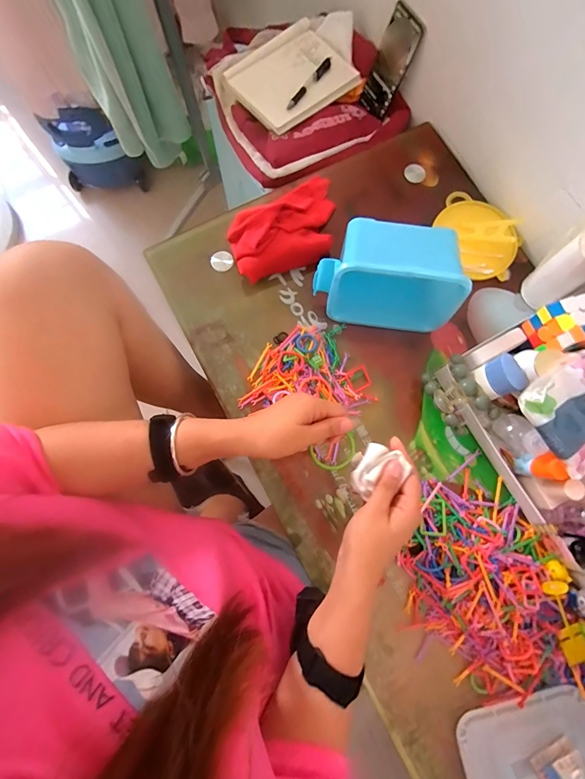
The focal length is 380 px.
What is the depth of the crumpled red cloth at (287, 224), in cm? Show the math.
Endpoints: (233, 257), (334, 209)
Actual span ≈ 17.5 cm
Span in the image = √((334 − 233)² + (257 − 209)²) = 112 px
Distance from the camera = focal length × actual span ÷ span in the image = 380 × 17.5 ÷ 112 = 59.4 cm
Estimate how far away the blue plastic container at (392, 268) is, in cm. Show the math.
Endpoints: (312, 280), (471, 281)
Actual span ≈ 22.2 cm
Span in the image = √((471 − 312)² + (281 − 280)²) = 159 px
Distance from the camera = focal length × actual span ÷ span in the image = 380 × 22.2 ÷ 159 = 53.1 cm
